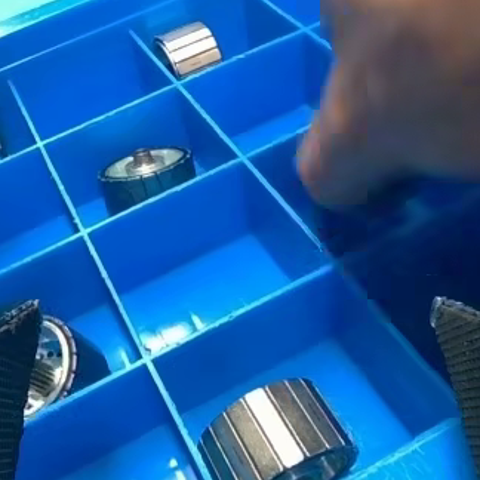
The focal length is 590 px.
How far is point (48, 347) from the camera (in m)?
0.17
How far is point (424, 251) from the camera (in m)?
0.17
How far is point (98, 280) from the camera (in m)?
0.20
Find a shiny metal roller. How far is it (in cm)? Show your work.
Position in the image: (188, 48)
Endpoints: (164, 59), (214, 38)
Span in the image = √((214 − 164)² + (59 − 38)²) = 54 px
Physical span ≈ 2.4 cm
Depth = focal length × physical span / span in the image = 590 × 2.4 / 54 = 26.2 cm
